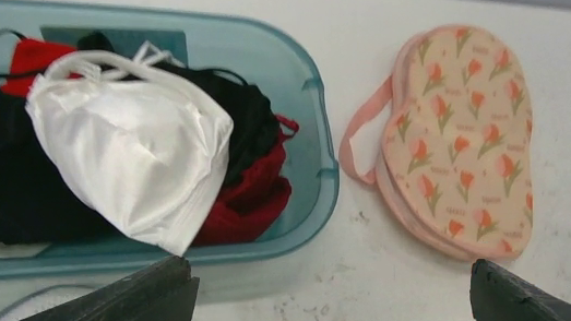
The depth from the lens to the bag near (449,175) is 51.5cm.
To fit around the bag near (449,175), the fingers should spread 21.0cm.
